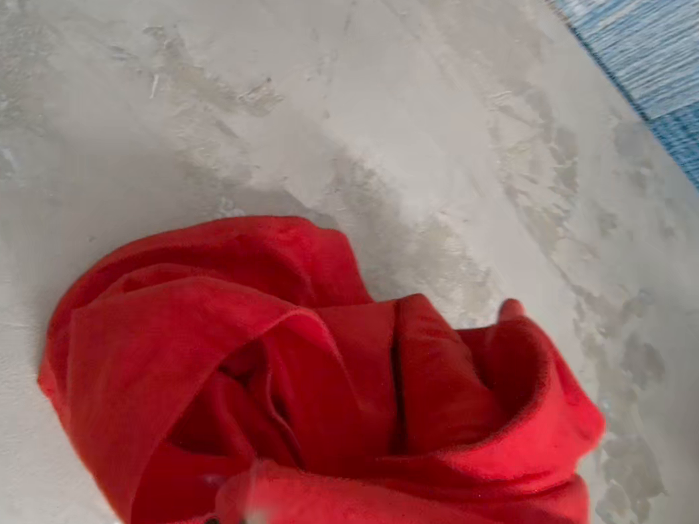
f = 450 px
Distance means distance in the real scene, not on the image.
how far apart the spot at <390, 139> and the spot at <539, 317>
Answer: Roughly 16.4 centimeters in a straight line.
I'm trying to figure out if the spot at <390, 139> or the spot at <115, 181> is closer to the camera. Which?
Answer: The spot at <115, 181>, I think.
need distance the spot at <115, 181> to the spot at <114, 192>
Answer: Close to 0.5 centimeters.
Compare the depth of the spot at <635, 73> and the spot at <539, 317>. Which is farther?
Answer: The spot at <635, 73> is more distant.
